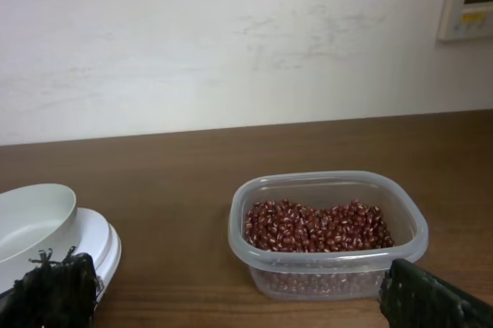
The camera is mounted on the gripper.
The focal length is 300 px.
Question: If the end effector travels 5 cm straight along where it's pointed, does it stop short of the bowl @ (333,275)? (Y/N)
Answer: Y

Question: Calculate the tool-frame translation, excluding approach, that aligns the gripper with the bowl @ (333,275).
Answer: 7.0 cm right and 10.8 cm down

